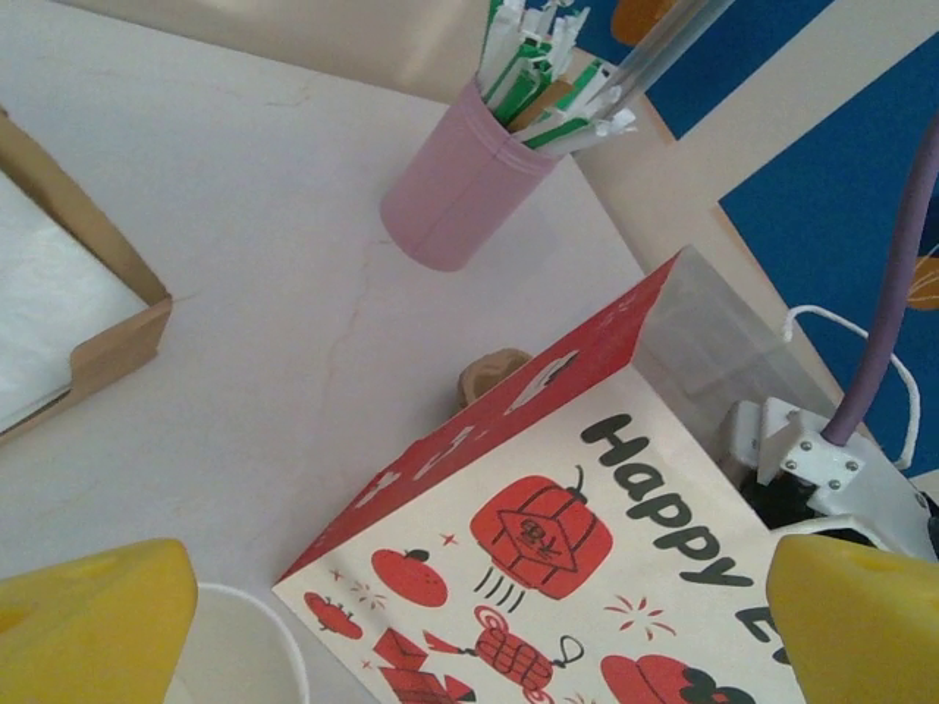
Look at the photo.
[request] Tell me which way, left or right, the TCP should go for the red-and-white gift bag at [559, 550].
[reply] Right
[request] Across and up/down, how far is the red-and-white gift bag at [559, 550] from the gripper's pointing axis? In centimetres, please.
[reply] Right by 3.1 centimetres, down by 8.7 centimetres
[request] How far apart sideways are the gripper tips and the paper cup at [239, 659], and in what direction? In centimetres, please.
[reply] Left by 8.9 centimetres
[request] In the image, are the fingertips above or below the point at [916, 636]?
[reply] Above
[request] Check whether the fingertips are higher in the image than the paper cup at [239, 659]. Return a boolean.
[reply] True
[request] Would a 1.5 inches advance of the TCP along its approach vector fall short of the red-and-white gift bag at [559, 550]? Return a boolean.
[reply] True
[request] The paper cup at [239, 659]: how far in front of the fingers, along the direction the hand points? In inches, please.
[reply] 2.9 inches
